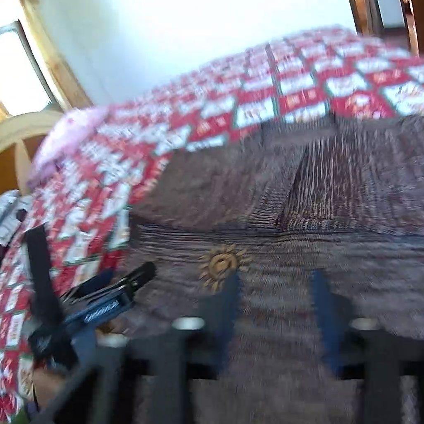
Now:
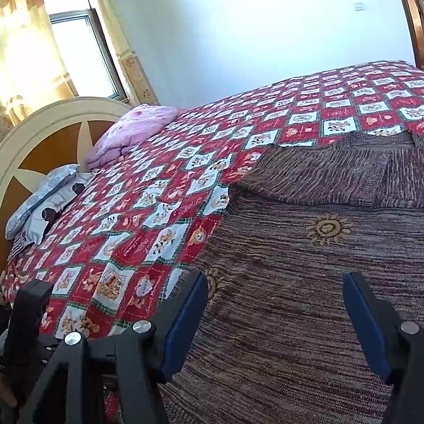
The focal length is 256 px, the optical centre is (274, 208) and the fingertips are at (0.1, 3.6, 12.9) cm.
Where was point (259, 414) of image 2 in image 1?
out of view
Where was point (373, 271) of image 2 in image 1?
[273, 329]
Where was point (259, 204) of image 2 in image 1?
[158, 233]
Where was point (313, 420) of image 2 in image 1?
out of view
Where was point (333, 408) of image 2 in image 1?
out of view
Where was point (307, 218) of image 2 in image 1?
[202, 252]
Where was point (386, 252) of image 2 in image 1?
[291, 298]
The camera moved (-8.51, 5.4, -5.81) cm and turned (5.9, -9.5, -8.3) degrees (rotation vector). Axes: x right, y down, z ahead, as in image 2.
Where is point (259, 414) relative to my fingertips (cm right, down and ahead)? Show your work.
Match in image 1: out of view, so can't triangulate
Depth by eye ~ 15.3 cm
Right of the camera ~ -1.2 cm
Down from the camera ~ 16.2 cm
From the fingertips = (right, down, depth) - fingertips = (-1.2, 16.2, 15.3) - (0.1, 3.6, 12.9) = (-1.3, 12.6, 2.4) cm
Between the fingers? no
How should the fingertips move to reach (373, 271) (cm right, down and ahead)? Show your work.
Match in image 1: (273, 329)
Lens distortion: large, but it has little effect on this depth
With the camera's turn undone = (273, 329) rotated by (-5.9, 9.5, 8.3) degrees = (296, 366)
Disparity in y = 366 - 271 = 95 px
Pixels from centre = 366 - 208 = 158 px
Depth = (focal length * move down - pixels from centre * move ahead) / disparity = (256 * 5.4 - 158 * (-5.81)) / 95 = (1382.4 - (-917.98)) / 95 = 2300.38 / 95 = 24.2 cm
Right of the camera ~ 10.1 cm
Down from the camera ~ 6.5 cm
From the fingertips = (right, down, depth) - fingertips = (10.1, 6.5, 24.2) - (0.1, 3.6, 12.9) = (10.0, 2.9, 11.3) cm
Between the fingers? no
